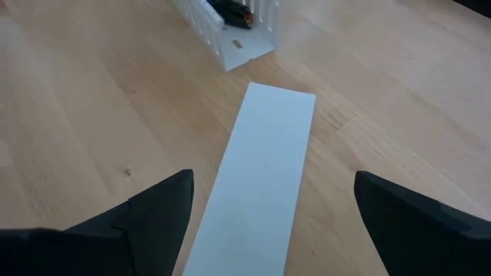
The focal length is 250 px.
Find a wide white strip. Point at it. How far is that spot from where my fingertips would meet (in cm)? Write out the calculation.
Where the fingertips would meet: at (271, 181), depth ≈ 10.9 cm
Wide white strip: at (242, 237), depth ≈ 14.7 cm
Ahead = object depth - fingertip depth = 14.7 - 10.9 = 3.8 cm
Right of the fingertips ≈ -1.3 cm
Down from the fingertips ≈ 3.9 cm
Distance = √(ahead² + right² + down²) = √(3.8² + (-1.3)² + 3.9²) = 5.6 cm
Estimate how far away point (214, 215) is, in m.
0.154
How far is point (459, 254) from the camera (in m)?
0.058
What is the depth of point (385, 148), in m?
0.176
